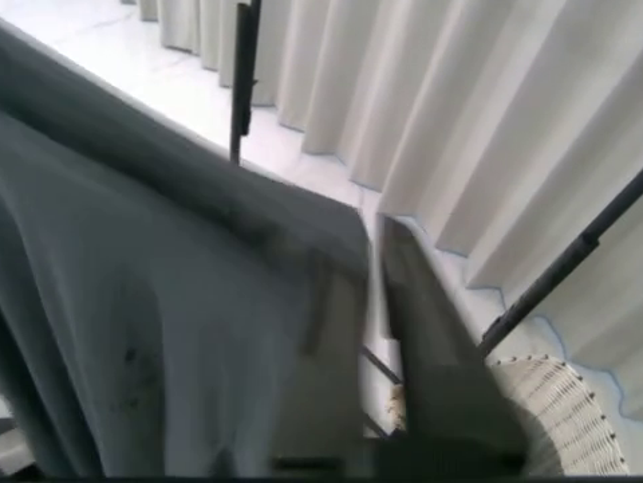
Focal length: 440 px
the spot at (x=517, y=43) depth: 1.10 metres
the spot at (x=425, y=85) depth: 1.31 metres
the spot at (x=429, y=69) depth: 1.29 metres
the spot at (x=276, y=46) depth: 1.73 metres
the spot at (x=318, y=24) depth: 1.54 metres
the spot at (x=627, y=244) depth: 1.10 metres
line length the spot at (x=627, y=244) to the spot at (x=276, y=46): 1.41 metres
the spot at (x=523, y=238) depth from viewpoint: 1.29 metres
